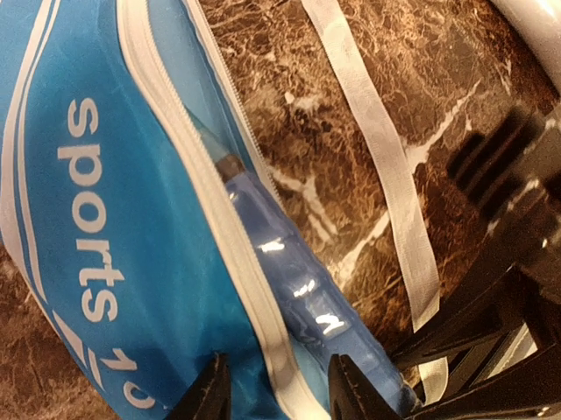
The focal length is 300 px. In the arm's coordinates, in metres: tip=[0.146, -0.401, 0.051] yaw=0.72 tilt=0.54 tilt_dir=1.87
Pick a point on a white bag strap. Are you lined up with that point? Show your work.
White bag strap: pixel (414, 248)
Spot straight below the gripper: (276, 363)
Error right in the image ≈ 0.084 m
Error up in the image ≈ 0.037 m
Image right, in the arm's axes = (cos(yaw), sin(yaw)) = (cos(0.72), sin(0.72)) = (0.752, 0.659)
Image up, in the arm's axes = (-sin(yaw), cos(yaw)) = (-0.659, 0.752)
Move = error right * image right + error up * image up = 0.084 * (0.752, 0.659) + 0.037 * (-0.659, 0.752) = (0.039, 0.083) m
Goal = tip + move = (0.146, -0.401) + (0.039, 0.083) = (0.185, -0.318) m
Distance to move = sqrt(0.039^2 + 0.083^2) = 0.092 m
Lined up (within 0.02 m)? 0.092 >= 0.02, so no
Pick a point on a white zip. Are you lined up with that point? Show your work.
White zip: pixel (296, 402)
Spot straight below the gripper: (276, 363)
Error right in the image ≈ 0.009 m
Error up in the image ≈ -0.021 m
Image right, in the arm's axes = (cos(yaw), sin(yaw)) = (cos(0.72), sin(0.72)) = (0.752, 0.659)
Image up, in the arm's axes = (-sin(yaw), cos(yaw)) = (-0.659, 0.752)
Move = error right * image right + error up * image up = 0.009 * (0.752, 0.659) + (-0.021) * (-0.659, 0.752) = (0.021, -0.010) m
Goal = tip + move = (0.146, -0.401) + (0.021, -0.010) = (0.167, -0.411) m
Distance to move = sqrt(0.021^2 + (-0.010)^2) = 0.023 m
Lined up (within 0.02 m)? 0.023 >= 0.02, so no
